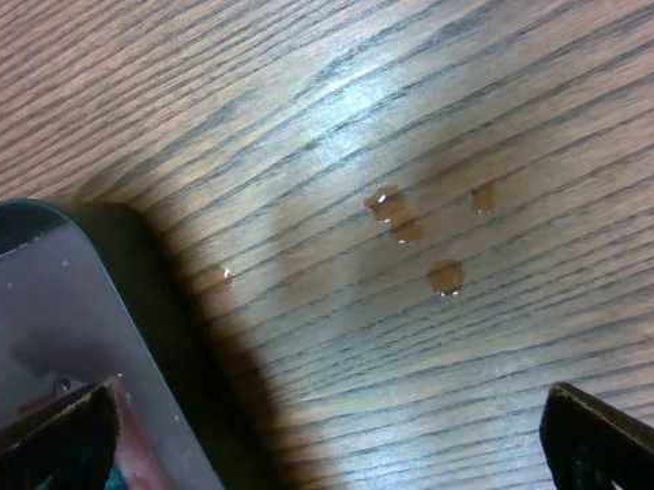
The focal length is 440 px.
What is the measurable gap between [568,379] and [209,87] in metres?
0.169

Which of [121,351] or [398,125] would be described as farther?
[121,351]

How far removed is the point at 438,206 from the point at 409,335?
0.166 ft

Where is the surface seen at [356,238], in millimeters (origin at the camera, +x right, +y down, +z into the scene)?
(11, -2, 163)

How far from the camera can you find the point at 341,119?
0.503 feet

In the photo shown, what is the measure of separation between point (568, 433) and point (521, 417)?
94 mm

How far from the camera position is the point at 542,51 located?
13.8 centimetres

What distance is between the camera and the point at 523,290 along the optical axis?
0.157 m

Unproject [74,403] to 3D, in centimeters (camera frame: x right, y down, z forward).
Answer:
(-4.6, 2.9, 8.0)

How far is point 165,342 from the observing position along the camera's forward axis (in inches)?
5.94

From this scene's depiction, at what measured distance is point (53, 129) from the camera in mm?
172

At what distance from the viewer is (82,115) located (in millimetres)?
169

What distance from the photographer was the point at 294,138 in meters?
0.158

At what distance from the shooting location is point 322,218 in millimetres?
163

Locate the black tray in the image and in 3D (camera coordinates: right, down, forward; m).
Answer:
(19, 294), at (-0.133, 0.021, 0.190)

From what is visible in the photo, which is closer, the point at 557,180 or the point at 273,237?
the point at 557,180

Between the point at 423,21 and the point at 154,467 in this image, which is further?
the point at 154,467

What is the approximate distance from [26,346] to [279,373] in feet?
0.380
